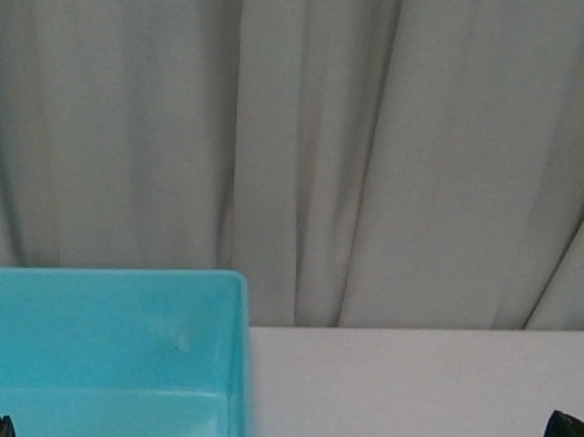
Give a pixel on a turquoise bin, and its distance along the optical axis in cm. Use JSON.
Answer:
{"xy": [79, 423], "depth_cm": 43.0}

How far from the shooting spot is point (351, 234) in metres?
0.522

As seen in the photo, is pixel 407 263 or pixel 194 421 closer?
pixel 194 421

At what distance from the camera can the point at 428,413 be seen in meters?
0.481

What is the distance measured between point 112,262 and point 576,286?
14.83 inches

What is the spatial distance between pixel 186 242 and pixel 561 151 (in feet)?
0.922

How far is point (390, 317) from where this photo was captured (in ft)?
1.849

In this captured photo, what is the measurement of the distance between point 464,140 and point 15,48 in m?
0.309

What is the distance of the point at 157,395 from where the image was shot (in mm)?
462

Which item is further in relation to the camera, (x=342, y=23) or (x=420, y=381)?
(x=420, y=381)

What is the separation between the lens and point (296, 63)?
0.426m

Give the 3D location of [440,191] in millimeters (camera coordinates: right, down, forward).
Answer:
(105, -18, 494)

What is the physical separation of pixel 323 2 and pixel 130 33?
0.121 metres

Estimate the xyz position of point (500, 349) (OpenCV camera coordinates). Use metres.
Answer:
(0.172, 0.109, 0.560)

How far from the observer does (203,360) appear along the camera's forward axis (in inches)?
18.03

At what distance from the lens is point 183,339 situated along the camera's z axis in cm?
44.9

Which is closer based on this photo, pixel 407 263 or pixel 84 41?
pixel 84 41

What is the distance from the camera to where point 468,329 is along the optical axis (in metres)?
0.579
